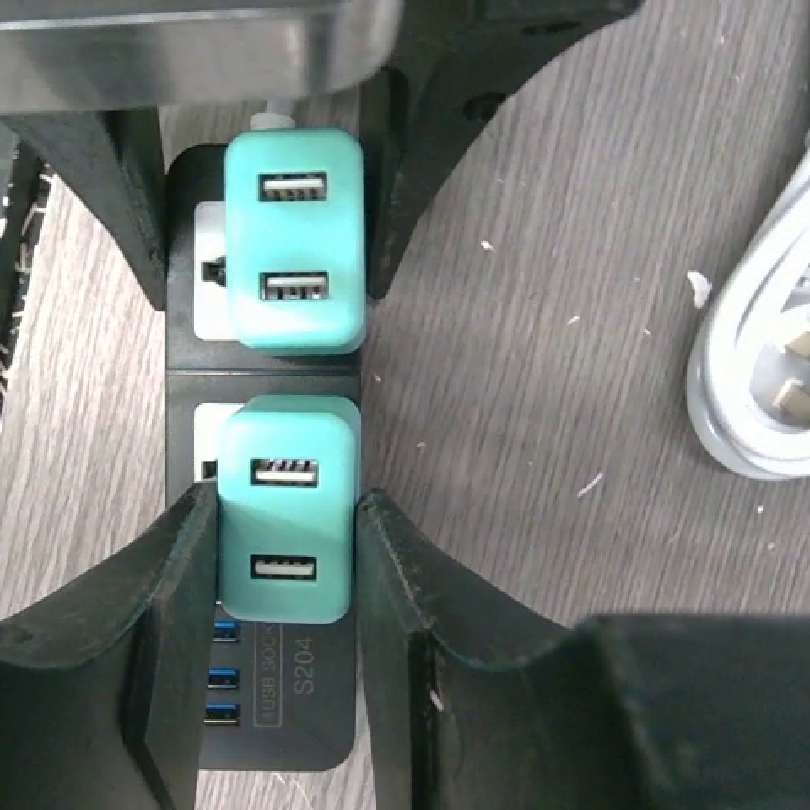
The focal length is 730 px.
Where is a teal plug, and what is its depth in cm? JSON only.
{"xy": [294, 186], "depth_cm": 13.5}
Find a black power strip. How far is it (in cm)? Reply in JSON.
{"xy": [279, 701], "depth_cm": 17.6}
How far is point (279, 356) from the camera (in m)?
0.168
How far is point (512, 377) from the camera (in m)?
0.213
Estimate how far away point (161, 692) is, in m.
0.082
